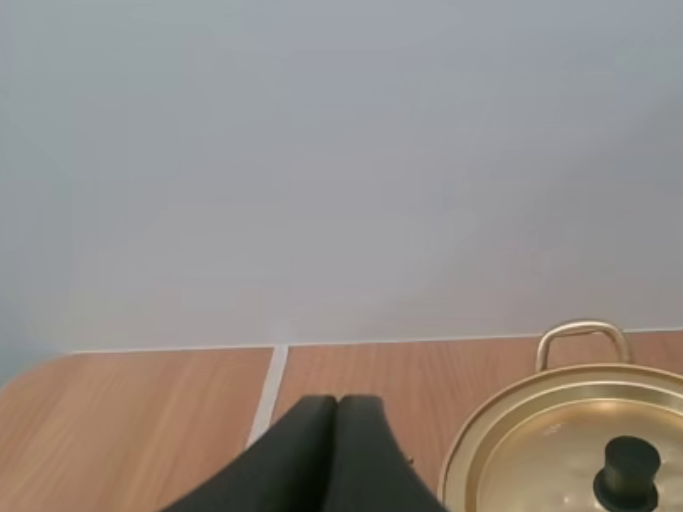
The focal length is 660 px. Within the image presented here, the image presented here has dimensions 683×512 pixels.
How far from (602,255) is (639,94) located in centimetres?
11.6

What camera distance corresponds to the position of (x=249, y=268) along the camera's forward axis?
488 millimetres

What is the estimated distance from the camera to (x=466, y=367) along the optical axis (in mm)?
469

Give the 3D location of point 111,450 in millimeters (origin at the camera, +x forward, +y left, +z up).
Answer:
(454, 152, -129)

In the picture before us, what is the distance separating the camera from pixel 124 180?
459mm

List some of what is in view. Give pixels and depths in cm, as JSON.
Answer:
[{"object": "knob", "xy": [627, 477], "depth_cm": 25.9}]

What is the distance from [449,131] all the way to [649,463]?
0.747ft

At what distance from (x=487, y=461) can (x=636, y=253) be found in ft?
0.69

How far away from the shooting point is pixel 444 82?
39.0cm

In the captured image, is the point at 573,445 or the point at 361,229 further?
the point at 361,229

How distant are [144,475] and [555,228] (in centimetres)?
31.2

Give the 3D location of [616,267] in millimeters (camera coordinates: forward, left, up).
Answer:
(446, -192, -8)

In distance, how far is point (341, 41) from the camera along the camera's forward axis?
385 millimetres

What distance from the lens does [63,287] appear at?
0.52 meters

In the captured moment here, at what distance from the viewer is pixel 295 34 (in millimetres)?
386

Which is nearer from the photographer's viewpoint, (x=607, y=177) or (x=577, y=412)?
(x=577, y=412)

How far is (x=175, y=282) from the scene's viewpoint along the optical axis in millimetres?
504

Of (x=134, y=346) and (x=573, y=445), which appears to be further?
(x=134, y=346)
